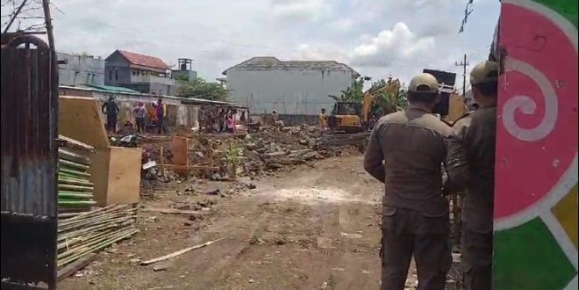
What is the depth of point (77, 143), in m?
6.24
